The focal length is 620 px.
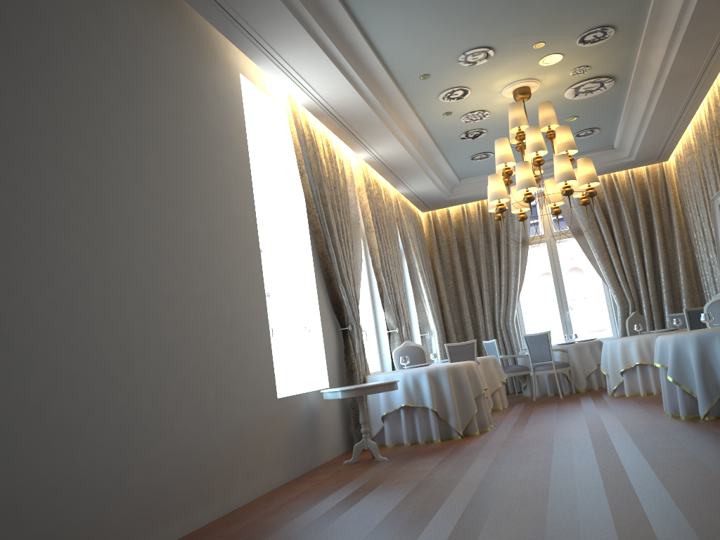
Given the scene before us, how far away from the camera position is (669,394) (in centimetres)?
647

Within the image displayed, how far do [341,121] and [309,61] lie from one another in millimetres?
1701

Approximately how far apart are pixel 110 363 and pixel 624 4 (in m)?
6.16

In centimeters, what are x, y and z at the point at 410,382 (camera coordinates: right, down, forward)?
(58, 129, 716)

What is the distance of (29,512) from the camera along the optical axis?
3.08m

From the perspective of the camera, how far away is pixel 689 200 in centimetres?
1136

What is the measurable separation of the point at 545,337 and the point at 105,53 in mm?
8116

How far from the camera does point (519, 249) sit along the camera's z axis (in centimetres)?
1284

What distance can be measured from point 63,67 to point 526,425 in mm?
6061

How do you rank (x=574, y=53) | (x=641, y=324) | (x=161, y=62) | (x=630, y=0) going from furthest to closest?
(x=641, y=324)
(x=574, y=53)
(x=630, y=0)
(x=161, y=62)

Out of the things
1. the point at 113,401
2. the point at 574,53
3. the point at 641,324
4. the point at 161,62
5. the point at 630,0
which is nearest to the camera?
the point at 113,401

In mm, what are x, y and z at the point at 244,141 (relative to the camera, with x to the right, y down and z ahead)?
(-1146, -1271, 6177)

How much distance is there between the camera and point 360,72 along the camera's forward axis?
7014 millimetres

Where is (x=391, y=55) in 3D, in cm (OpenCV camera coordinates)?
(35, -241, 698)

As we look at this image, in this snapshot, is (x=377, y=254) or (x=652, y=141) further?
(x=652, y=141)

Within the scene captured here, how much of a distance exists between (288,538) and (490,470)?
1.89 m

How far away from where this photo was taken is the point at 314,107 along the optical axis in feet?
24.4

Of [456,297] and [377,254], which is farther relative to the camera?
[456,297]

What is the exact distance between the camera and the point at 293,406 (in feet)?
20.2

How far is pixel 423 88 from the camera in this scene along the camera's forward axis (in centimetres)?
796

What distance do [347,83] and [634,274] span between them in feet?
26.2

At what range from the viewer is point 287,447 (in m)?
5.87

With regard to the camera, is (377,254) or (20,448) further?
(377,254)
